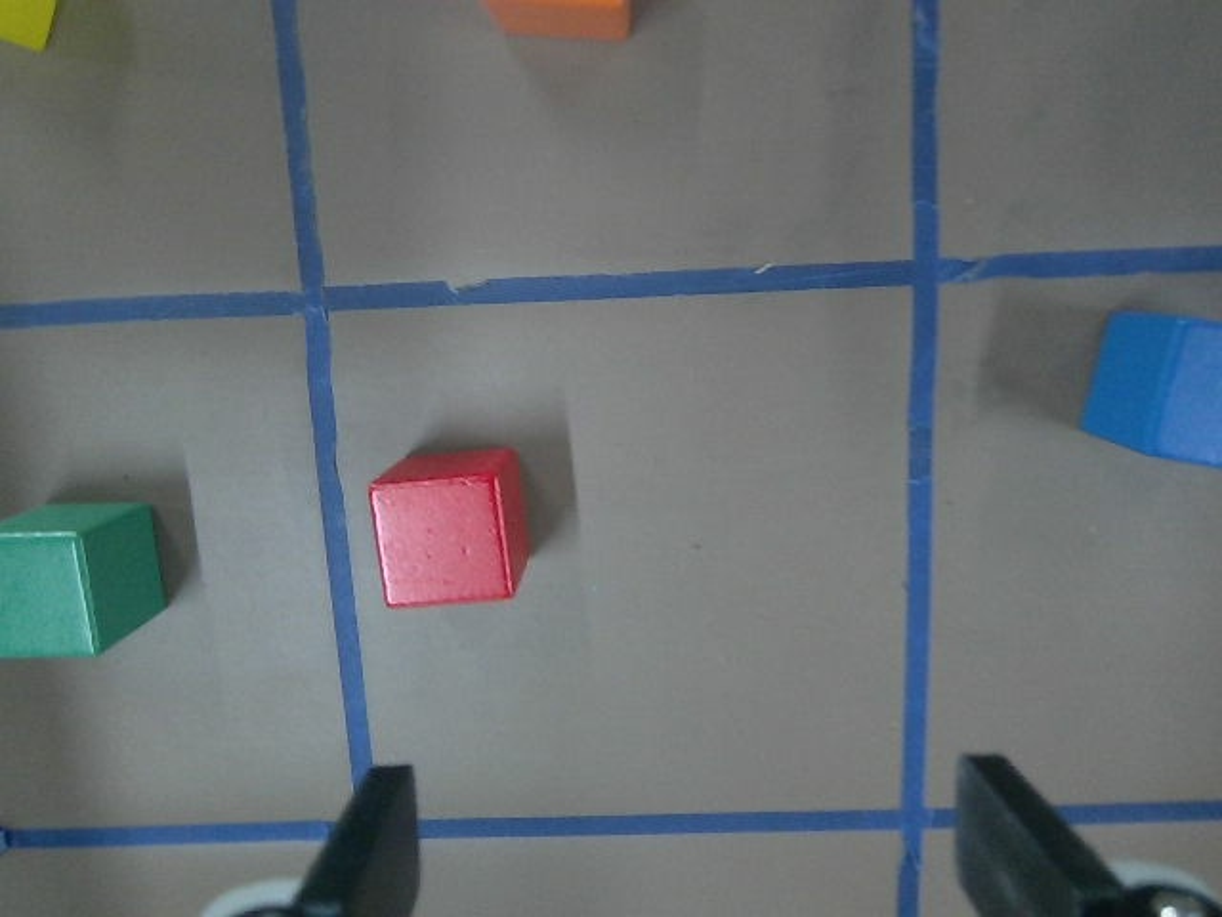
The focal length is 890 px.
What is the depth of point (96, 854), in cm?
41.3
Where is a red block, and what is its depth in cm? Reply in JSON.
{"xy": [447, 511], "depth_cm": 32.5}
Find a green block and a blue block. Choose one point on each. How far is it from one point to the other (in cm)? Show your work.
Green block: at (79, 562), depth: about 33.3 cm
Blue block: at (1156, 390), depth: about 31.2 cm
Gap in the image plane: about 39.7 cm
Depth gap = 33.3 - 31.2 = 2.1 cm
Distance = sqrt(gap in the image plane^2 + depth gap^2) = sqrt(39.7^2 + 2.1^2) = 39.8 cm
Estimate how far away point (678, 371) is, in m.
0.36
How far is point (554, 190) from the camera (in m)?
0.35
